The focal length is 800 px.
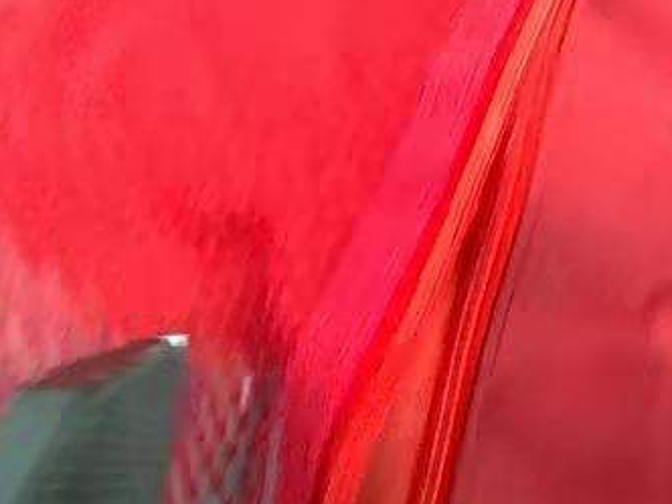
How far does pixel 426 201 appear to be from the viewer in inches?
4.93

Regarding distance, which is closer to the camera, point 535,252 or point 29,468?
point 29,468

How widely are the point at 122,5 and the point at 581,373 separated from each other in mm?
110

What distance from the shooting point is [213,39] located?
151 mm

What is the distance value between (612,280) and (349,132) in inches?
1.96

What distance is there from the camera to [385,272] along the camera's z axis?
11.9 centimetres

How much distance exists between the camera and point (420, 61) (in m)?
0.143

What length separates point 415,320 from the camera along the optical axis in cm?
11.7

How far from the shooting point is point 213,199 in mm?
128

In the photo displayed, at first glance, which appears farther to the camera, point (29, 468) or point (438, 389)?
point (438, 389)

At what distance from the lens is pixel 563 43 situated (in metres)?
0.148

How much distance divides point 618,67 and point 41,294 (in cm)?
10.9

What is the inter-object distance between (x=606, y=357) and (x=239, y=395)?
0.183 ft

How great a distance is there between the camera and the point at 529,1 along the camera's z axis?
151mm

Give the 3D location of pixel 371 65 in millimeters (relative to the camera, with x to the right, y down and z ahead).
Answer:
(7, -33, 144)

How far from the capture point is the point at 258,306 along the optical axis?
0.118 m

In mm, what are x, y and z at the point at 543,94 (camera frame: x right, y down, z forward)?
(37, -28, 141)

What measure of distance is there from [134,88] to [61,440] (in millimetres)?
87

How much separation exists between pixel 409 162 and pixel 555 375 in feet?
0.134

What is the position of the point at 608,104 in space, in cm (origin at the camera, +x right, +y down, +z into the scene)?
(5.0, -2.7, 14.3)
